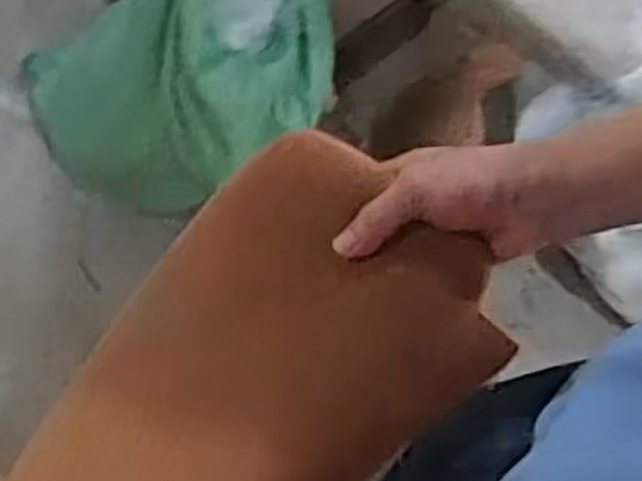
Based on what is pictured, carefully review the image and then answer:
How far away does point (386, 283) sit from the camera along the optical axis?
62.4 centimetres

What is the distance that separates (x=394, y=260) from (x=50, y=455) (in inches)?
11.68

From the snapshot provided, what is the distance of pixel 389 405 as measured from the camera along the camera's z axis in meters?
0.63

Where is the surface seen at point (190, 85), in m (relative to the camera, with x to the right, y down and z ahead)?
(-0.138, -0.161, 0.997)

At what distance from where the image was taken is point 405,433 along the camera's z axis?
64.0cm

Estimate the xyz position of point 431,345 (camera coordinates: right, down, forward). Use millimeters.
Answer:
(68, 68, 619)

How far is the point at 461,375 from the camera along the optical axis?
619 millimetres

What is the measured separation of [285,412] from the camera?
624 millimetres

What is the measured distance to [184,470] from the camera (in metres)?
0.65

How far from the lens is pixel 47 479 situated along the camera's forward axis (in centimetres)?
69.0

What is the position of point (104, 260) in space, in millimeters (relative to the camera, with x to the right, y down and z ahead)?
(-336, 30, 1436)

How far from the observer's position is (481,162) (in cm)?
61.4

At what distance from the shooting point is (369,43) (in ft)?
5.48
